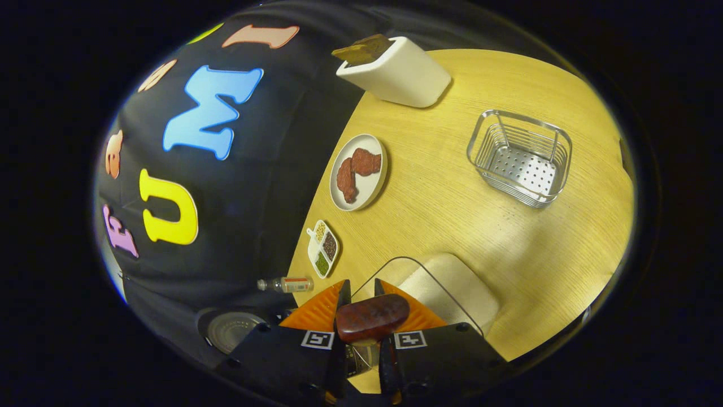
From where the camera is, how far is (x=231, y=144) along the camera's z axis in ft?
1.558

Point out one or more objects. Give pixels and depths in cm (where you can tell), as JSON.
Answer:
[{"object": "wire chopstick holder", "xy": [521, 157]}, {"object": "rice container", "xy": [452, 288]}, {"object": "white box", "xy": [395, 70]}, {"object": "wooden table", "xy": [452, 215], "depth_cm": 27.0}, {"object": "small bottle", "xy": [285, 284], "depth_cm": 52.1}, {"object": "spoon handle", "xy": [371, 316], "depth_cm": 6.7}]

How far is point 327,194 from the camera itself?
0.615 metres

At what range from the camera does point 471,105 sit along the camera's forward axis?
24.2 centimetres

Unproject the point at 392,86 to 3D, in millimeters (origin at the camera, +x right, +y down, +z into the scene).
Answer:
(52, -241, 249)

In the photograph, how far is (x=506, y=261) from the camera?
184 mm

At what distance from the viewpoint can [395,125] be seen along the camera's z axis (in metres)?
0.406

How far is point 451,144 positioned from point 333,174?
14.33 inches

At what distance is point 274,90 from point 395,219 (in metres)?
0.624

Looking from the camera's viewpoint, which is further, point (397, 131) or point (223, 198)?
point (223, 198)

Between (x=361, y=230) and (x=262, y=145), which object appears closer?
(x=361, y=230)

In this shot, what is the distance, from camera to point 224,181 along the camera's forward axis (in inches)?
20.47

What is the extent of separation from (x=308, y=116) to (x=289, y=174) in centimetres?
26.4

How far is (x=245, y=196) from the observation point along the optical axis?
591 mm

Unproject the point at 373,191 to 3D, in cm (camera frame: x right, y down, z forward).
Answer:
(2.3, -4.1, 39.9)

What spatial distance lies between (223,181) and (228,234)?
261 mm

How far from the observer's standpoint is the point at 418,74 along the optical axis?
0.217m

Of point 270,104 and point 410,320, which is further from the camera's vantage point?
point 270,104
